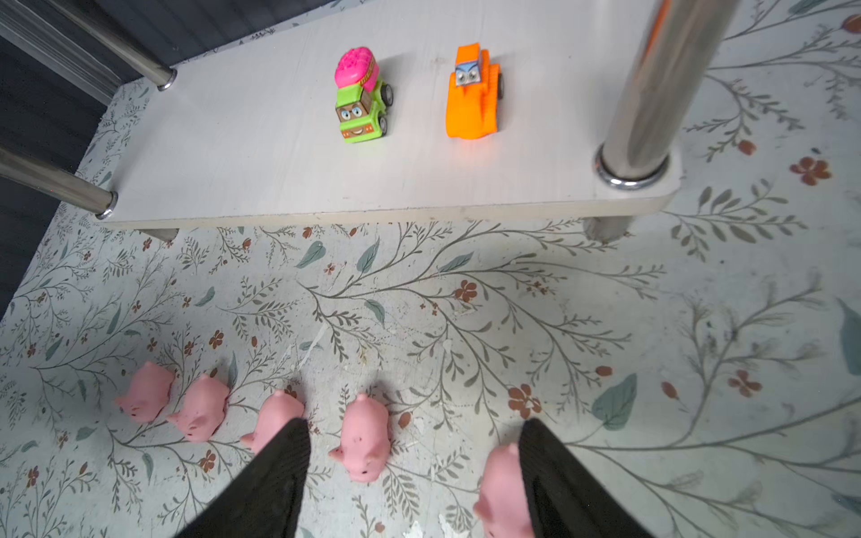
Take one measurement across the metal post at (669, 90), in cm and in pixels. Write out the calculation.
Actual size ≈ 2.2 cm
Opposite edges: (630, 73), (692, 100)
Apparent size = √((692 - 630)² + (100 - 73)²) = 68 px
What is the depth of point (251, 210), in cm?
23.2
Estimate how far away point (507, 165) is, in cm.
16.9
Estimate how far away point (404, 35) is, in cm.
23.6
